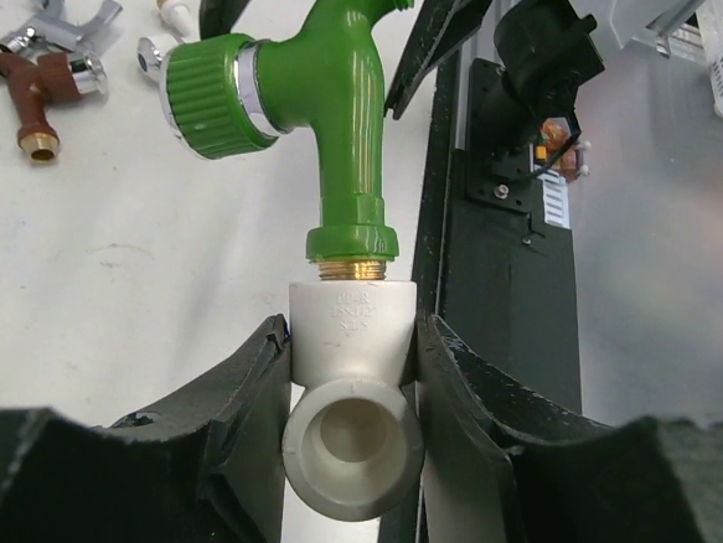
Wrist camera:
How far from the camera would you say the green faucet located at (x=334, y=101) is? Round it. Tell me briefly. Maybe 14 cm.
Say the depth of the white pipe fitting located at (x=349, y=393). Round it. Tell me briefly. Around 12 cm.
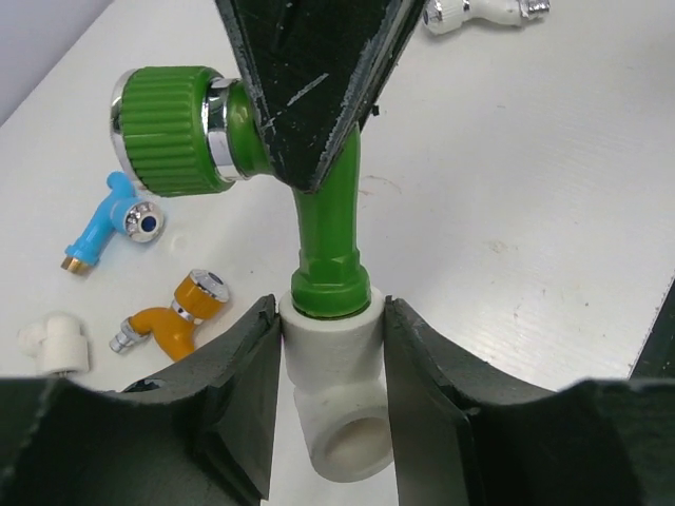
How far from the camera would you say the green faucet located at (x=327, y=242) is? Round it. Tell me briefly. Maybe 12 cm.
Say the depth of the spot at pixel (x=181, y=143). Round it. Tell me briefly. Around 10 cm.
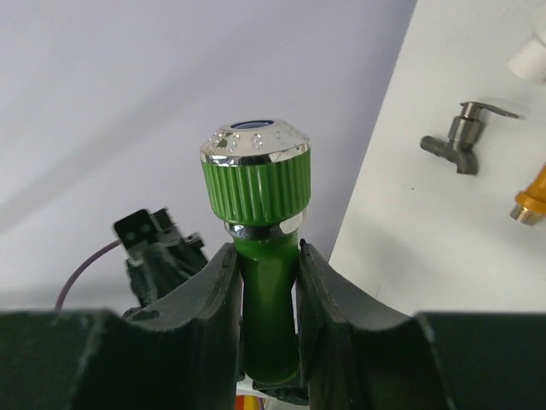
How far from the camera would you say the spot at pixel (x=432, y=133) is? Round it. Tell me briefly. Maybe 46 cm.
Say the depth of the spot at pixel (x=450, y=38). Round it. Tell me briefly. Around 46 cm.
